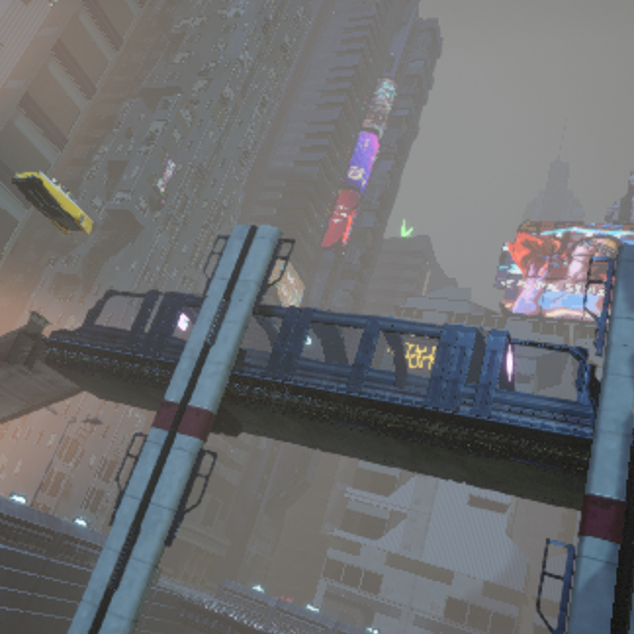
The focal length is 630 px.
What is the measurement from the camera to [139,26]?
63.1 meters

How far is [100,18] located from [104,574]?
50589 millimetres

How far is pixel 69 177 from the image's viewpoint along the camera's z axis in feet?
211

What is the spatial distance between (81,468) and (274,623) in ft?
79.9

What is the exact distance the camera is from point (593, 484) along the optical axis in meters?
17.4

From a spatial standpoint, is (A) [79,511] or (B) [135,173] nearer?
(A) [79,511]

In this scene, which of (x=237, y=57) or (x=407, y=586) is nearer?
(x=237, y=57)

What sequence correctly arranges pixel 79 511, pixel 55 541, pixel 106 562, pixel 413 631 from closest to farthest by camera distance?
pixel 106 562 → pixel 55 541 → pixel 79 511 → pixel 413 631

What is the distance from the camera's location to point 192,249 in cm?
6685

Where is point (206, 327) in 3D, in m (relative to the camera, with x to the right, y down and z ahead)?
(-4.40, 0.41, 23.85)

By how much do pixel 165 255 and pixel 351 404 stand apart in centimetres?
4471

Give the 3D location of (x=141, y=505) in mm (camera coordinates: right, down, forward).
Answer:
(-6059, 6425, 20675)

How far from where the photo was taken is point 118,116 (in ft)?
219

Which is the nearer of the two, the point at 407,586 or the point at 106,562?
the point at 106,562

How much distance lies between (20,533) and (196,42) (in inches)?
2327

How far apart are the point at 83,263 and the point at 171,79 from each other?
2393 cm

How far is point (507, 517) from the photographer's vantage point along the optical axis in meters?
80.9

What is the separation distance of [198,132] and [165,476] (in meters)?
51.9

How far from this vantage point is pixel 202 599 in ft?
156

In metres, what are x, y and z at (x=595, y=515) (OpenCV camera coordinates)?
(7.07, 5.14, 16.96)

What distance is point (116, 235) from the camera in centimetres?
6194

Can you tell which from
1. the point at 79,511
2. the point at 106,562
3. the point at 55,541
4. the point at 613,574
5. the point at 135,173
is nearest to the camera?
the point at 613,574

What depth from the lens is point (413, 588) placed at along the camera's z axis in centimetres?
7936
